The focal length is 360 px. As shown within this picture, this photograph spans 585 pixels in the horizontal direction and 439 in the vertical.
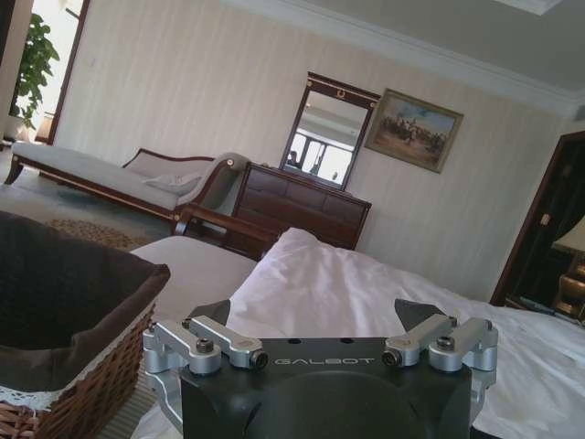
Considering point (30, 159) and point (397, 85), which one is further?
point (397, 85)

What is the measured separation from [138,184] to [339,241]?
1763 mm

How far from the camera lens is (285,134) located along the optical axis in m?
3.57

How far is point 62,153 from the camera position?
10.026ft

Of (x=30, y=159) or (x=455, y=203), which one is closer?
(x=30, y=159)

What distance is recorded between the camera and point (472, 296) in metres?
3.65

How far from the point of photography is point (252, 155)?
3609 mm

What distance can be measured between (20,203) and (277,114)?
2.27 m

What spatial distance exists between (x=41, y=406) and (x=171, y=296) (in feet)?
2.34

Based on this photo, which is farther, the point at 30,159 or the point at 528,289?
the point at 528,289

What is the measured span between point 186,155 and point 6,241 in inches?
126.90

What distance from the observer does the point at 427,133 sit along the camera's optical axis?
349.8cm

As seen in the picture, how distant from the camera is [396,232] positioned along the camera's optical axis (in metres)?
3.62

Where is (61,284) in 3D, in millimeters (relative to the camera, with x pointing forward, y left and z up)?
(566, 368, -96)

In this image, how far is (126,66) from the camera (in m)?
3.55

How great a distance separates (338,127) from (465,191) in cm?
140.5

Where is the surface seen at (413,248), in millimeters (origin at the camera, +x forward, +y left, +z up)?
(3631, -1205, -242)

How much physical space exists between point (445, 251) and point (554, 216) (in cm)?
101.6

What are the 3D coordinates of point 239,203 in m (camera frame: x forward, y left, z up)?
(3.187, 0.486, 0.184)

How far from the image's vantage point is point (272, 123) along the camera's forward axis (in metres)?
3.57

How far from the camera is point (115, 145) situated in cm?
364.4
